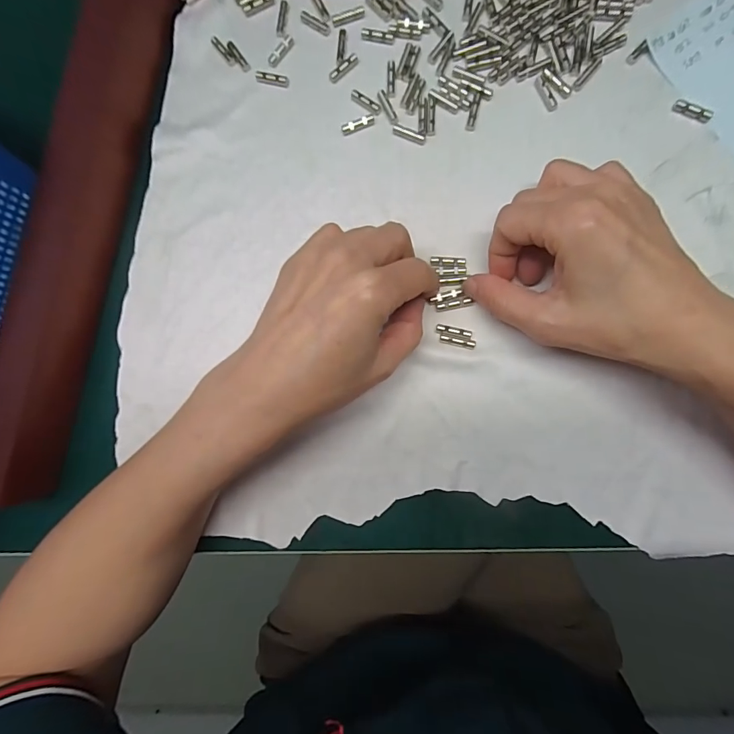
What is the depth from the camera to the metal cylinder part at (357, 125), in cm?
24.9
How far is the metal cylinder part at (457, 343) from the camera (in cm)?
23.6
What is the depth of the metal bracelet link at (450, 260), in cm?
23.9
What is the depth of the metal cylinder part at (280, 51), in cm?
25.5
